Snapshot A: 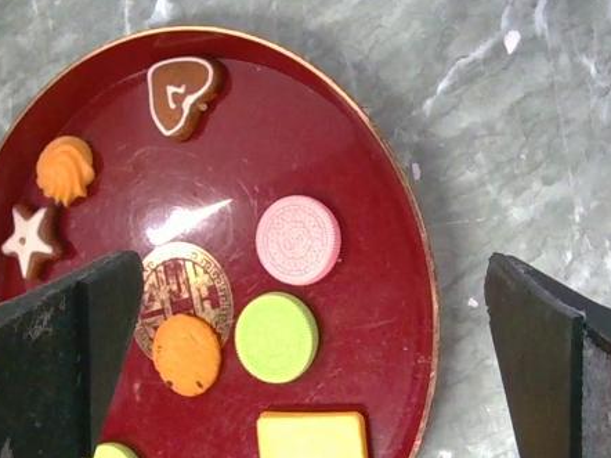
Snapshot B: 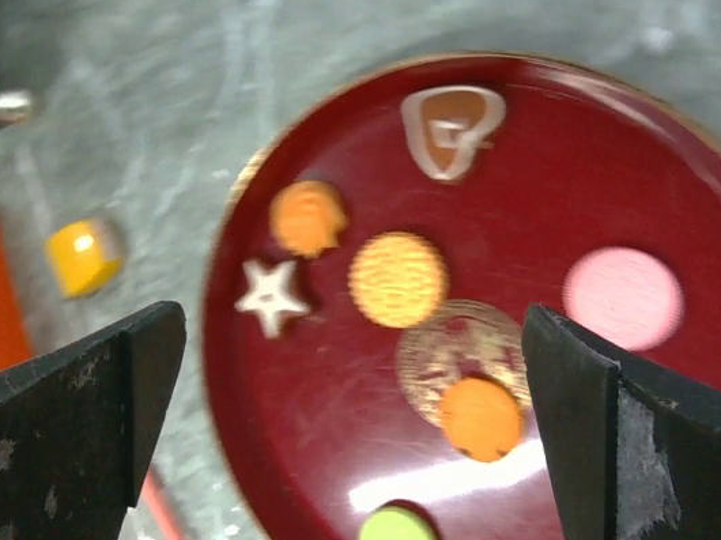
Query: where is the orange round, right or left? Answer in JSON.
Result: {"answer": "right"}
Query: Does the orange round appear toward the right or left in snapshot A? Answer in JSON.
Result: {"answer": "left"}
